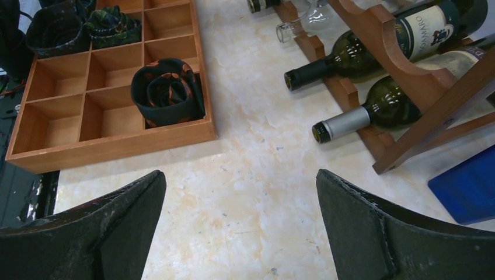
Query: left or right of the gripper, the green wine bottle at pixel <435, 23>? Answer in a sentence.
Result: Horizontally, the green wine bottle at pixel <435, 23> is offset from the gripper to the right.
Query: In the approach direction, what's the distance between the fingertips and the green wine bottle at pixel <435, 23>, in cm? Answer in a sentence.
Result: The fingertips would draw level with the green wine bottle at pixel <435, 23> after a forward move of 26.1 cm.
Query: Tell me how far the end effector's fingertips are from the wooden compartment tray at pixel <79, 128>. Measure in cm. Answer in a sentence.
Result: The gap between the jaw tips and the wooden compartment tray at pixel <79, 128> is about 28.4 cm.
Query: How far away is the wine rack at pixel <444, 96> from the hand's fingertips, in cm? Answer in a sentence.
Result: Distance from the claw tips to the wine rack at pixel <444, 96> is estimated at 18.3 cm.
